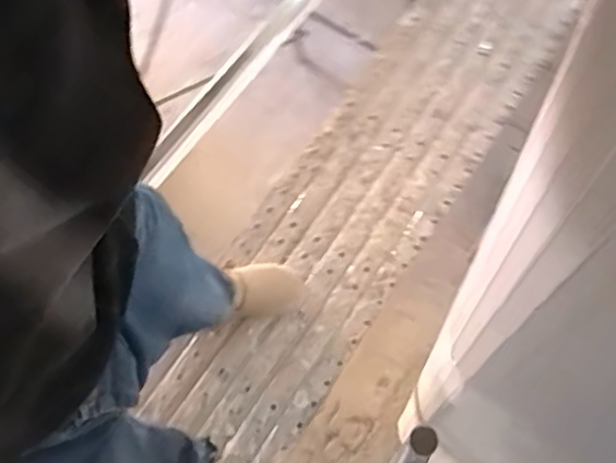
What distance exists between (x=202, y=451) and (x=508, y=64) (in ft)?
3.875

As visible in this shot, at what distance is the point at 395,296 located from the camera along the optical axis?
262.1cm

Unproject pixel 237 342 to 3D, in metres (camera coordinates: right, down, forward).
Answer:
(-0.151, 0.245, 1.419)

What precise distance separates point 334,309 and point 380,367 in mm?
1254

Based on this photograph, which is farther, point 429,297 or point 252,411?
point 429,297

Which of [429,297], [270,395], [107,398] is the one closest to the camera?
[107,398]

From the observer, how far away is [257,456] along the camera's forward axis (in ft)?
4.294

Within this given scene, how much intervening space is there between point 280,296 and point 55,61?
3.682ft

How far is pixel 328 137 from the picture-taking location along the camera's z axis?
5.200ft

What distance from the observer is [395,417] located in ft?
8.097

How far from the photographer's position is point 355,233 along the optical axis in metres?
1.514

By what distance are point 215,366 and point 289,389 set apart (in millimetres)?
176

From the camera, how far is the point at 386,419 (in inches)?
97.59

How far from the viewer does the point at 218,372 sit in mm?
1407

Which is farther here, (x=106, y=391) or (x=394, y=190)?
(x=394, y=190)

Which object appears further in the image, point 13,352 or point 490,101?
point 490,101

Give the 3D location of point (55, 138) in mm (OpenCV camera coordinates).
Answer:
(-126, -47, 339)

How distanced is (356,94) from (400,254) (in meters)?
0.456

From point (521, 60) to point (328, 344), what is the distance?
89.8cm

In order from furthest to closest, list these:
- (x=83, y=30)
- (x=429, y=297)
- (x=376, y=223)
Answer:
(x=429, y=297), (x=376, y=223), (x=83, y=30)

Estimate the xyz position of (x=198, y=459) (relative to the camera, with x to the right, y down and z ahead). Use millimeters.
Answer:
(-198, 419, 1188)

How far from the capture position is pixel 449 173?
1.495m

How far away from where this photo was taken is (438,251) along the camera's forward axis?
264.0 centimetres
